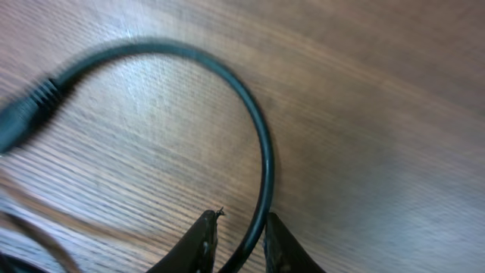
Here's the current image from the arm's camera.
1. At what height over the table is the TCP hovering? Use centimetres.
Roughly 2.7 centimeters
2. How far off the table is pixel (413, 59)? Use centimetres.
Roughly 0.0 centimeters
